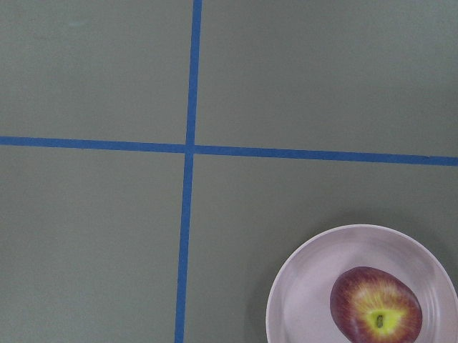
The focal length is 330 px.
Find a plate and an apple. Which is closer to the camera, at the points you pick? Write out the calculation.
Plate: at (298, 316), depth ≈ 36.5 cm
Apple: at (376, 309), depth ≈ 29.7 cm
Compare the depths: 29.7 < 36.5
Closer: apple
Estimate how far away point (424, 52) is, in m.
0.382
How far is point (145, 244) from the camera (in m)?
0.378
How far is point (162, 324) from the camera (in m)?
0.373
